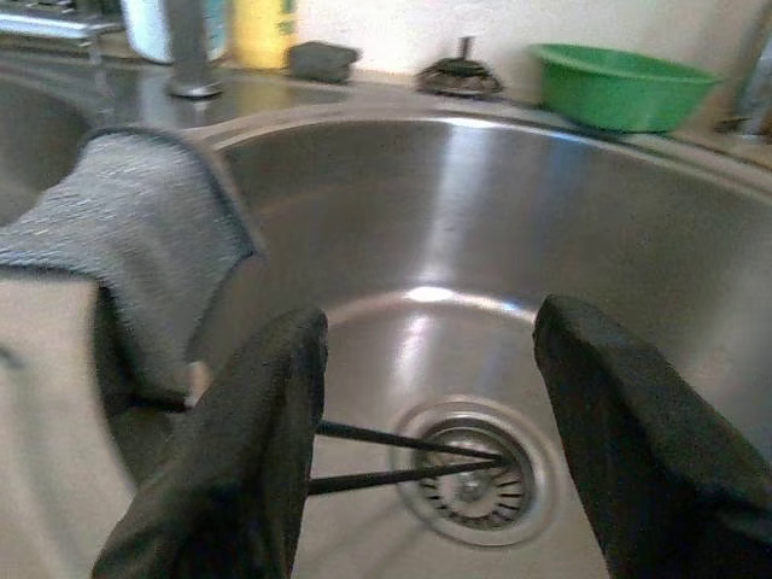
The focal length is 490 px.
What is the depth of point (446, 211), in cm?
39.4
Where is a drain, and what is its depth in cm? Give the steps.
Position in the image: (495, 507)
Edges: (475, 400), (478, 544)
Apparent size = sqrt((478 - 475)^2 + (544 - 400)^2) = 144 px
Real size: about 10.4 cm
Depth = focal length * real size / apparent size = 490 * 10.4 / 144 = 35.4 cm
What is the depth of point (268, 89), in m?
0.366
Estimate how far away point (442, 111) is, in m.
0.380
